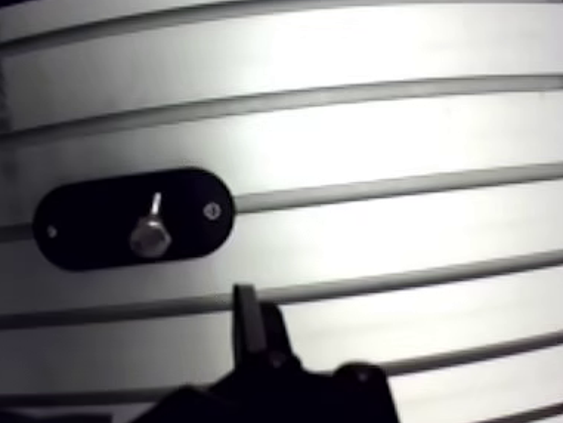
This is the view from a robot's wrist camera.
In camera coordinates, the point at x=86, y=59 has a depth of 271 mm.
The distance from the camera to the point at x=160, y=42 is 273 mm.
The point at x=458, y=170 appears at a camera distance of 292 mm.
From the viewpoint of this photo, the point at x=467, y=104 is 288 mm away.
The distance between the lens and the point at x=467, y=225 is 297 mm.
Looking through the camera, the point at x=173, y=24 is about 278 mm away.
